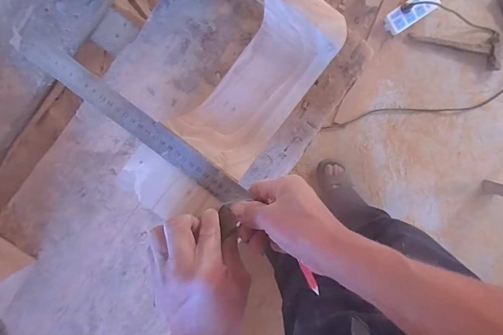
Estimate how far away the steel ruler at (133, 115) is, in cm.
36.2
